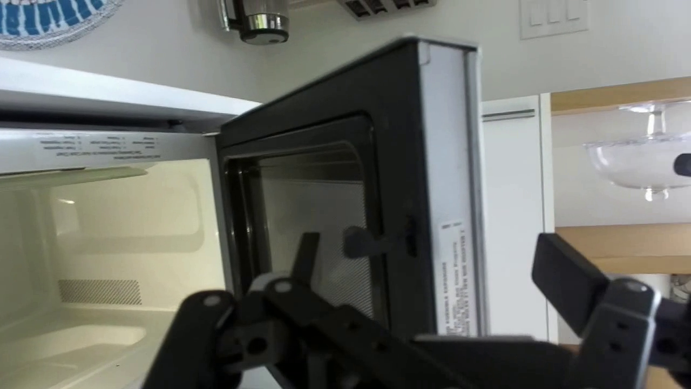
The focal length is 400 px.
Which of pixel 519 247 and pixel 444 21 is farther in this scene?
pixel 444 21

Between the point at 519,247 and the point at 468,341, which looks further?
the point at 519,247

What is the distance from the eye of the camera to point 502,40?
1071 millimetres

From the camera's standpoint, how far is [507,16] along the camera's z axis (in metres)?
1.063

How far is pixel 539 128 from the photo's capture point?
0.787 meters

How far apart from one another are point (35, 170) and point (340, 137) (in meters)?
0.239

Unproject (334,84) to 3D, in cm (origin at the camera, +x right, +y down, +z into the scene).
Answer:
(-0.7, -5.8, 20.8)

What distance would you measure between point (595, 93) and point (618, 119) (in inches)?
6.02

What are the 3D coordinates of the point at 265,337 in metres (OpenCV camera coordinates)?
(-0.024, 0.041, 0.113)

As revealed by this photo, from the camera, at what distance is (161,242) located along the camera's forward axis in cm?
50.4

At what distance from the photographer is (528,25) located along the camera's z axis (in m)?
1.047

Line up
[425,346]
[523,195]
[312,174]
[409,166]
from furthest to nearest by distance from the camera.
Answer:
[523,195], [312,174], [409,166], [425,346]

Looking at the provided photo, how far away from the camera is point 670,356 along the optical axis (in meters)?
0.113

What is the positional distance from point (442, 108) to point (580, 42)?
108.1 centimetres

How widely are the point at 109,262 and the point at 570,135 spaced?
983 millimetres

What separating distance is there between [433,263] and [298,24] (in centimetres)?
122.7

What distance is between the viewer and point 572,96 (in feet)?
2.608

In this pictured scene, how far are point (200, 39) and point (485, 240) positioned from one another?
0.984m

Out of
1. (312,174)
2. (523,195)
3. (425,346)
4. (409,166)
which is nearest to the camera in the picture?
(425,346)

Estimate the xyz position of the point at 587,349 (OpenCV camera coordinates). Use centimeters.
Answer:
(4.8, 3.1, 7.9)

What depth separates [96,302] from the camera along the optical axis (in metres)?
0.540

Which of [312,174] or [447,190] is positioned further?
[312,174]

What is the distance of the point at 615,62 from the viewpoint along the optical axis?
1.002 m
